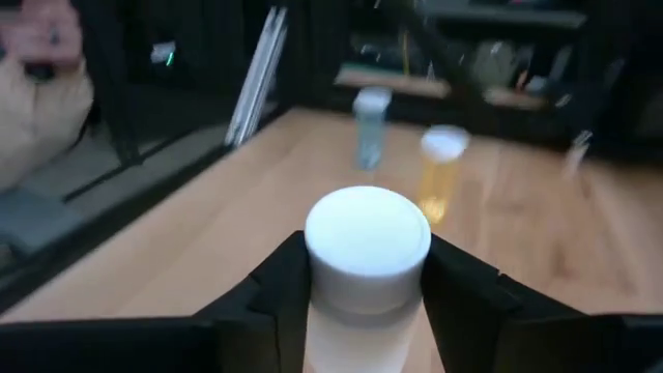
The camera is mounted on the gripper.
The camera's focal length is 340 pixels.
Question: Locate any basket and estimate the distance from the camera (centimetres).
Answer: not in frame

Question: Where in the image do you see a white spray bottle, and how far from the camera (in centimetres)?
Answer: not in this picture

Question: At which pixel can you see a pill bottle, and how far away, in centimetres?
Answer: <365, 273>, 8.1 cm

